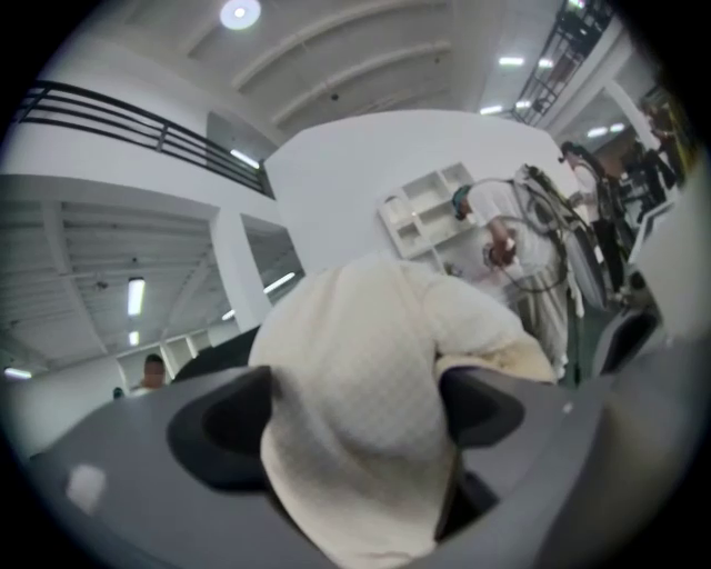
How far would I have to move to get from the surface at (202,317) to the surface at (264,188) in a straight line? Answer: 382 centimeters
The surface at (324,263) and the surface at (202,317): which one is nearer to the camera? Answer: The surface at (324,263)
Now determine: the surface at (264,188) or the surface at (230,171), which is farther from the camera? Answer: The surface at (264,188)
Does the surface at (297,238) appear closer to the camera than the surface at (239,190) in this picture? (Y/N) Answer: N
